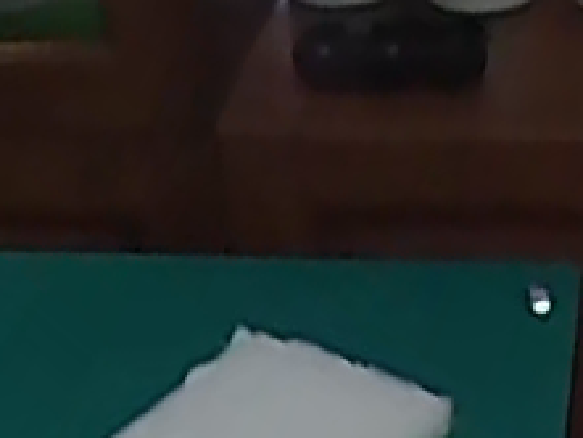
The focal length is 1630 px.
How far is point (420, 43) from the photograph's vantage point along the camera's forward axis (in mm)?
1030

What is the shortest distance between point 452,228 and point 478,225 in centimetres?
1.6

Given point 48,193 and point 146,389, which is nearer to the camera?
point 146,389

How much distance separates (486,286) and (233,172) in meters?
0.18

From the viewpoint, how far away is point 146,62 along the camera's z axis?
0.91 metres

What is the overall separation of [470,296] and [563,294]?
61 millimetres

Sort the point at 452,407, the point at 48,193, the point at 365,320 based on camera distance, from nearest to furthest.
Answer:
the point at 452,407 < the point at 365,320 < the point at 48,193

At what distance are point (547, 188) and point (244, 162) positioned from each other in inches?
6.94

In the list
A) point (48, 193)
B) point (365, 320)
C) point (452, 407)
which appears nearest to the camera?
point (452, 407)

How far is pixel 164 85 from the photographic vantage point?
0.92 metres

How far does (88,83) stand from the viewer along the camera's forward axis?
932 mm

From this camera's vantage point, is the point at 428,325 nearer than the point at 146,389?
Yes

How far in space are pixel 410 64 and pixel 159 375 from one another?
9.81 inches

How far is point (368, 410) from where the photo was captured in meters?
0.74

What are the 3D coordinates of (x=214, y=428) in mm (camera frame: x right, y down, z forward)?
(-34, 92, 726)

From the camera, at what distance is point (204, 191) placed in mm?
968

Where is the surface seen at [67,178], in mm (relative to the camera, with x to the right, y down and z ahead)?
(-137, -25, 997)

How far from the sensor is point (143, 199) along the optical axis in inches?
38.77

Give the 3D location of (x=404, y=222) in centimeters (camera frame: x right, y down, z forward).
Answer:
(6.9, 0.2, 98.8)

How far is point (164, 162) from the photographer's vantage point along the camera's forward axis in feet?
3.15

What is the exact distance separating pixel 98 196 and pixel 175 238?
0.05m

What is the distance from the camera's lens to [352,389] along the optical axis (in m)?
0.76
